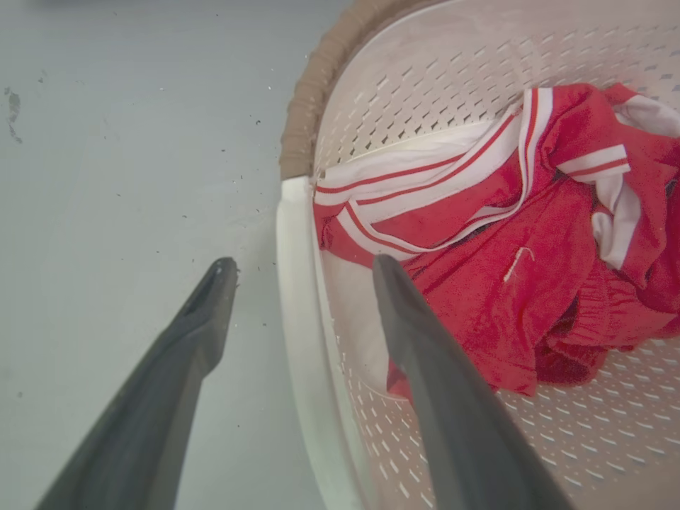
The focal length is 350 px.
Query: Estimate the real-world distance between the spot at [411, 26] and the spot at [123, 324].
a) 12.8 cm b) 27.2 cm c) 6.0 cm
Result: b)
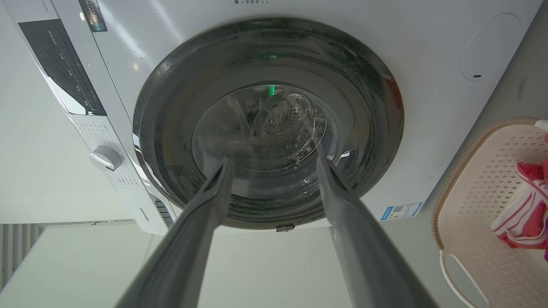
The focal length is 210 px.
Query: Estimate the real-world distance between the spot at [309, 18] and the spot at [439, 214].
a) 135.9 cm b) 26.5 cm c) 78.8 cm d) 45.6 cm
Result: d)
